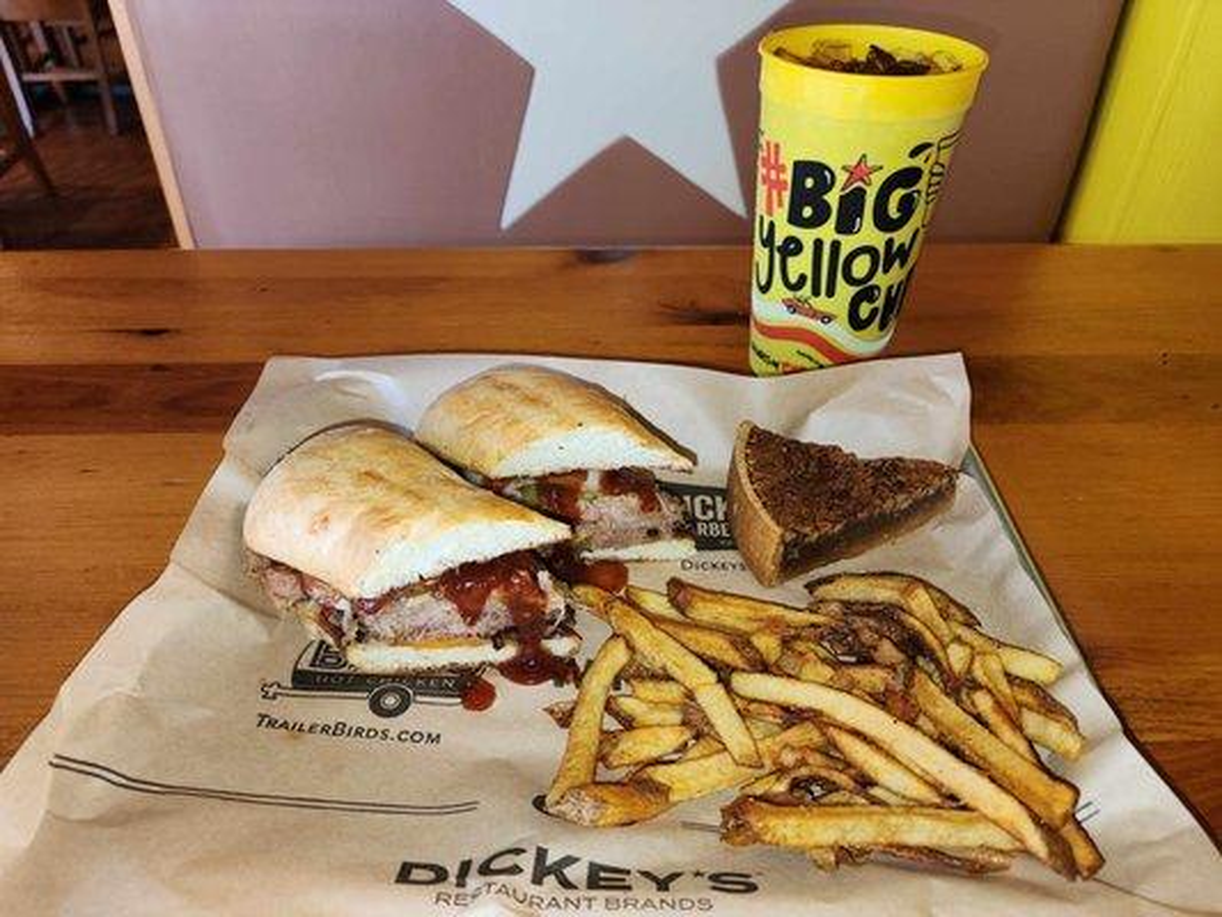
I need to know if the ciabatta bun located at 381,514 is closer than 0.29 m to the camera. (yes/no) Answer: no
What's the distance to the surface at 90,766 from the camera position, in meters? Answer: 0.43 m
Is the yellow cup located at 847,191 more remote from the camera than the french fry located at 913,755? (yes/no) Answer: yes
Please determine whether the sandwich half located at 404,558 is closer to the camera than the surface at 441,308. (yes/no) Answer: yes
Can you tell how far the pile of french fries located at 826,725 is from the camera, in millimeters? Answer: 454 mm
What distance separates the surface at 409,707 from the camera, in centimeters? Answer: 48 cm
